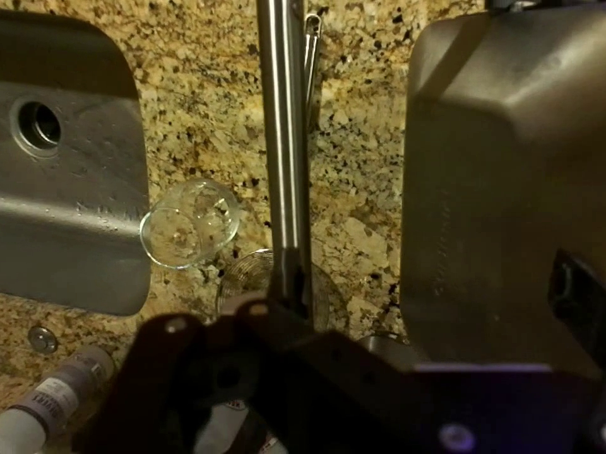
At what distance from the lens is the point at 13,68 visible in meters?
0.867

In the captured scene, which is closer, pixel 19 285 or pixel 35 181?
pixel 19 285

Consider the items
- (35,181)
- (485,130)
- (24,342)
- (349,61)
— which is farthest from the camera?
(35,181)

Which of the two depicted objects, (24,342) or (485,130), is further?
(24,342)

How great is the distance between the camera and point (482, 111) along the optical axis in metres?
0.244

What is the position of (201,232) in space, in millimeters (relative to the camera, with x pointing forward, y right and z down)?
(586, -125, 7)

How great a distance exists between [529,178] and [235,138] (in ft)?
1.232

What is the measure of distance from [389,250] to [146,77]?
34.0 centimetres

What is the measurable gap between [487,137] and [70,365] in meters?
0.648

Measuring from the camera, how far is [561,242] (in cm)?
21.2

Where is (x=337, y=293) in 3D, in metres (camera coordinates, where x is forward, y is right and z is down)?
(0.576, 0.043, 0.083)

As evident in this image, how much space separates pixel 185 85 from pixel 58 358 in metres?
0.485

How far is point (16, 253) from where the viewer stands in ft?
2.781

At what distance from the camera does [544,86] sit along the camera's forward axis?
8.20 inches

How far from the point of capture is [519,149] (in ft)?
0.734

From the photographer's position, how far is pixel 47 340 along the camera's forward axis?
737 mm

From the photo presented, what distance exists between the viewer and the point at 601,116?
0.618 feet

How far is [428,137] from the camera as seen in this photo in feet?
0.993

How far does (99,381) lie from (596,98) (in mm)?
690

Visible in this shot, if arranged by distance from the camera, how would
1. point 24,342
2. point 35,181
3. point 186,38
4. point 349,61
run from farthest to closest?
point 35,181, point 24,342, point 186,38, point 349,61

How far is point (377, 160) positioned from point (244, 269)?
222 millimetres

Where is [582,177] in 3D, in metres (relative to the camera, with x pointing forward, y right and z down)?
(0.198, 0.126, -0.022)
